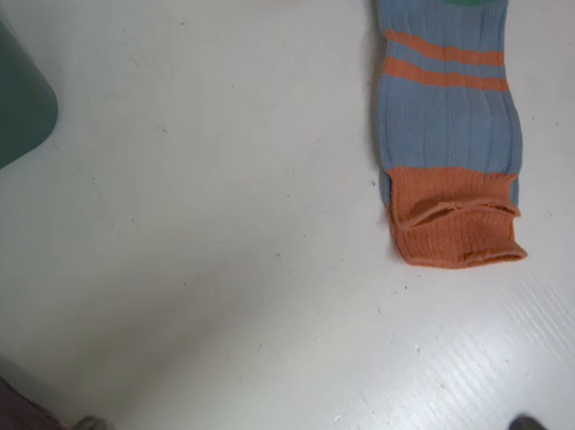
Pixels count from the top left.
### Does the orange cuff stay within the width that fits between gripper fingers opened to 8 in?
Yes

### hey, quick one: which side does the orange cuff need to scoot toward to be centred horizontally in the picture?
left

